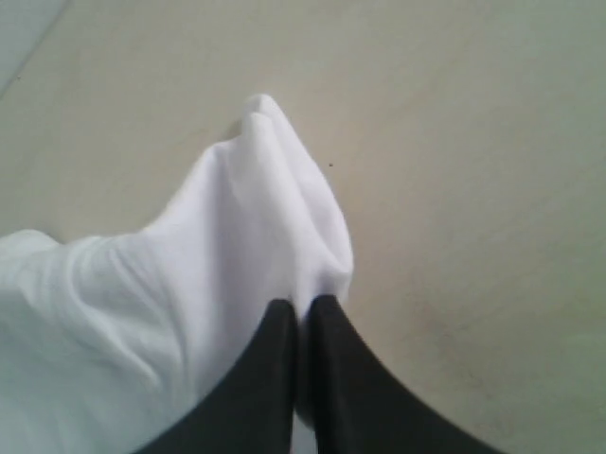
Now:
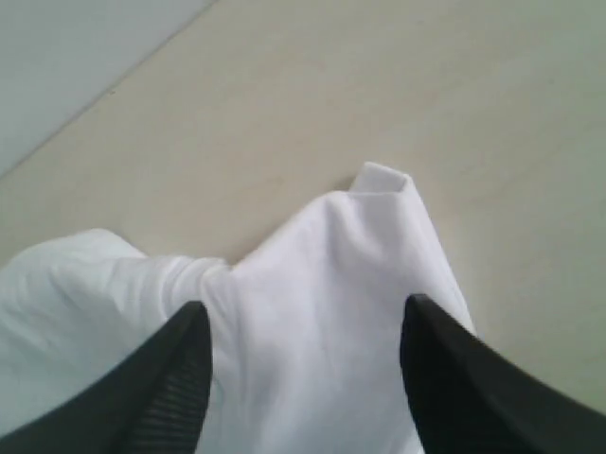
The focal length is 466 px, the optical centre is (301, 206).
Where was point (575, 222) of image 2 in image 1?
[511, 106]
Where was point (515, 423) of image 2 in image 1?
on the gripper
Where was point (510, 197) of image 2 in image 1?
[439, 95]
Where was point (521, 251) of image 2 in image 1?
[458, 151]
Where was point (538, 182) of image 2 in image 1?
[466, 72]
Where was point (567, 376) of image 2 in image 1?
[528, 277]
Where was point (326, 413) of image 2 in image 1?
hidden
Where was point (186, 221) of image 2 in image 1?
[109, 202]
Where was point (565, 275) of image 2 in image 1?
[509, 166]
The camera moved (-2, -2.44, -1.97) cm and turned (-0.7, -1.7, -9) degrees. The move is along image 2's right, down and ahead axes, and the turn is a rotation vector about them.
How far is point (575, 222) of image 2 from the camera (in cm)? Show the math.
Same point in image 1: (511, 106)
Lens distortion: small
Without the rotation = (511, 106) rotated by (0.7, 1.7, 9) degrees = (542, 134)
Disparity in y = 134 - 222 = -88 px
Pixels from centre = 134 - 206 = -72 px
Depth = (focal length * move down - pixels from centre * move ahead) / disparity = (466 * (-2.44) - (-72) * (-1.97)) / (-88) = (-1137.04 - 141.84) / (-88) = -1278.88 / (-88) = 14.5 cm
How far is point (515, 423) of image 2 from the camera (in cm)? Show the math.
Same point in image 1: it moves with the camera, so can't triangulate
Estimated depth: about 6.6 cm
